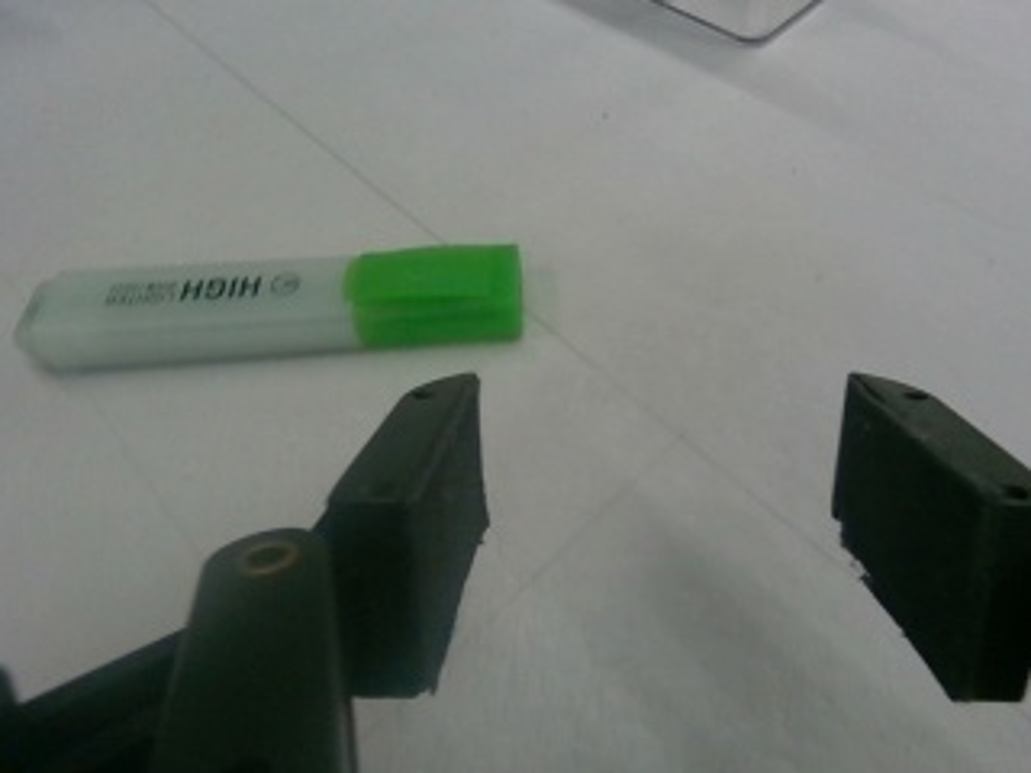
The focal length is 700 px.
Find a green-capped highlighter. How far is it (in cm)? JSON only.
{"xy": [107, 317], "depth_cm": 16.5}
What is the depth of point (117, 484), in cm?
15.7
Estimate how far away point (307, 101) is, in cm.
23.0
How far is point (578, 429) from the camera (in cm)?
16.2
